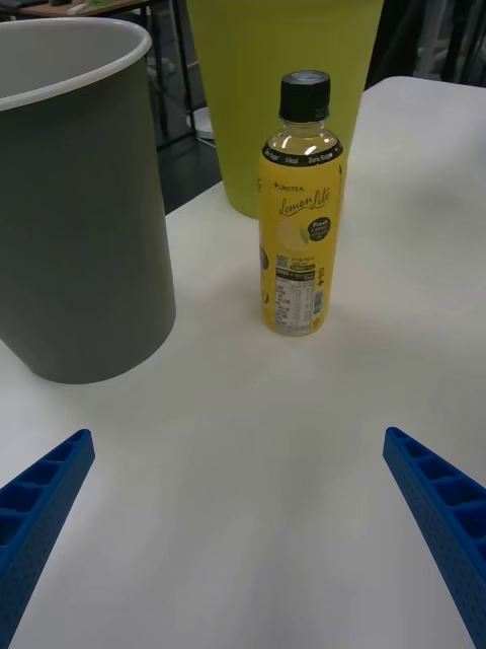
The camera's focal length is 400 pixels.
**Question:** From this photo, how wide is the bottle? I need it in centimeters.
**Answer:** 5.9 cm.

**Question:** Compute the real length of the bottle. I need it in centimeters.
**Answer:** 20.6 cm.

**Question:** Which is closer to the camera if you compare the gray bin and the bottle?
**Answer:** The gray bin.

